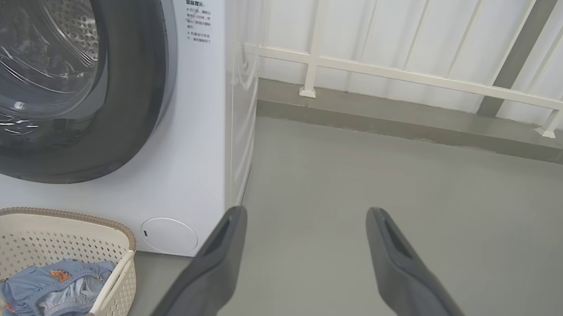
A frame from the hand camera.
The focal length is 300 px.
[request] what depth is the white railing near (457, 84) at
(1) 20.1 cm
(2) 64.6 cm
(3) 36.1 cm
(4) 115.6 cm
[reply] 4
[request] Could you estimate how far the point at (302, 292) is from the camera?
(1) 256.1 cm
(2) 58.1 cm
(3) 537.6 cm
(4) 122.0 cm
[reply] 2
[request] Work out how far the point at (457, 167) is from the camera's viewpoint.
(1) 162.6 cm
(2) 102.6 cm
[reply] 2
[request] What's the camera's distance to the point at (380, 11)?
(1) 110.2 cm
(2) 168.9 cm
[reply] 1
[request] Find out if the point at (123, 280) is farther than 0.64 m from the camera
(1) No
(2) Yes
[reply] 1
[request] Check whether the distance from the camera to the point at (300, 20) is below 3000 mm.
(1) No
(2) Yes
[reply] 2
